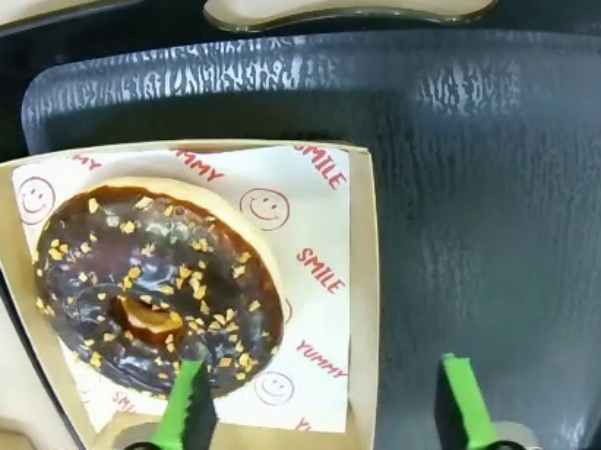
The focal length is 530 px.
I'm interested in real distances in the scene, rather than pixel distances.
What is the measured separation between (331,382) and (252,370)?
48 mm

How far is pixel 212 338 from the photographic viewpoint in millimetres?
169

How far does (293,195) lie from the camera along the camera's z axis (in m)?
0.17

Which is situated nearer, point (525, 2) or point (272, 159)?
point (525, 2)

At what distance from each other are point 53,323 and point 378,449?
0.17 meters

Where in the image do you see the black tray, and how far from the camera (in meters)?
[547, 167], 0.171 meters

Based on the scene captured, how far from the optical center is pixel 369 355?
197 mm

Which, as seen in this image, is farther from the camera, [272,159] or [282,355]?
[282,355]

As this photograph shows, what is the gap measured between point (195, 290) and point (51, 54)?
92mm

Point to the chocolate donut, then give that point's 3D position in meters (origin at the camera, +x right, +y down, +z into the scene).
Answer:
(160,287), at (-0.044, 0.019, 0.160)

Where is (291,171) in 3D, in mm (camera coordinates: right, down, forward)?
(-3, -17, 170)

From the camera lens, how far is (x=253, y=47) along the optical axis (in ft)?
0.53

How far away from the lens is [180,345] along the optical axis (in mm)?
175

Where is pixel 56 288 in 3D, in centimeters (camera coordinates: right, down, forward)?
(-8.3, 2.1, 16.7)

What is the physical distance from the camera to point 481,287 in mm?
197

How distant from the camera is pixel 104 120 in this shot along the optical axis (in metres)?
0.18

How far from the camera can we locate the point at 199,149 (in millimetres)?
167

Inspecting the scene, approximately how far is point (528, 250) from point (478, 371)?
0.06 metres

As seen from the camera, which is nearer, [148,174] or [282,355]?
[148,174]
